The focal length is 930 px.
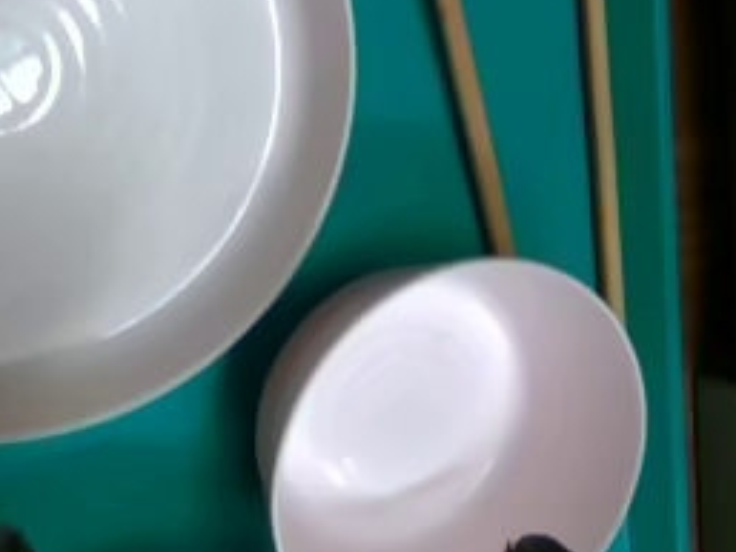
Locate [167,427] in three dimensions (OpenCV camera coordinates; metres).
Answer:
(-0.060, 0.045, 0.275)

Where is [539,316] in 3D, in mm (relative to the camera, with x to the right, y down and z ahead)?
(51, 12, 287)

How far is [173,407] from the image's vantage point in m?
0.27

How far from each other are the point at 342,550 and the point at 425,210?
0.356 feet

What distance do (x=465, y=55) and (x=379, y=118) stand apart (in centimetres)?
3.1

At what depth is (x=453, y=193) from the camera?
0.30m

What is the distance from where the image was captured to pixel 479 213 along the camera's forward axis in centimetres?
30.3

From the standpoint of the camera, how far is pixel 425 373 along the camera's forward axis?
302mm

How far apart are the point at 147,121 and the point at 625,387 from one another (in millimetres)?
160

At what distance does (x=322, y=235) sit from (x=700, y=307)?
0.509ft

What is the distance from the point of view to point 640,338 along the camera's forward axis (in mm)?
336

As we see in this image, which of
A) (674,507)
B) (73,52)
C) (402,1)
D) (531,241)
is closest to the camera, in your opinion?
(73,52)

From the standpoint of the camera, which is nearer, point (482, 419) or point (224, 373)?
point (224, 373)

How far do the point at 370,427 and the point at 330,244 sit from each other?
0.199ft

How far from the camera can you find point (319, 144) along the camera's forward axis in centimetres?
25.9

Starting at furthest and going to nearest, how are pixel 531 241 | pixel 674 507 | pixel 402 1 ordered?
pixel 674 507 > pixel 531 241 > pixel 402 1

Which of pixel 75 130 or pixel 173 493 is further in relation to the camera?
pixel 173 493

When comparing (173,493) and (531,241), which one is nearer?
(173,493)

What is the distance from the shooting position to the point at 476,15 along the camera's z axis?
288 mm

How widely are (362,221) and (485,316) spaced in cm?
5.0

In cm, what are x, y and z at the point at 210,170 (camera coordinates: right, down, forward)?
(-4.5, -3.0, 25.9)

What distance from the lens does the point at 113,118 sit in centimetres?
24.5

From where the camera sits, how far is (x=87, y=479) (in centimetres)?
26.8
